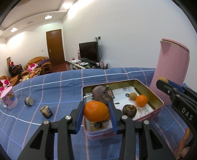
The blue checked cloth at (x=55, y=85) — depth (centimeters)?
about 26.9 centimetres
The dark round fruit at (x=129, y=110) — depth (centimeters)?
about 16.3 centimetres
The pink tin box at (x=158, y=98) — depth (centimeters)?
about 15.0 centimetres
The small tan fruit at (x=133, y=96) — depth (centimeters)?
about 21.4 centimetres
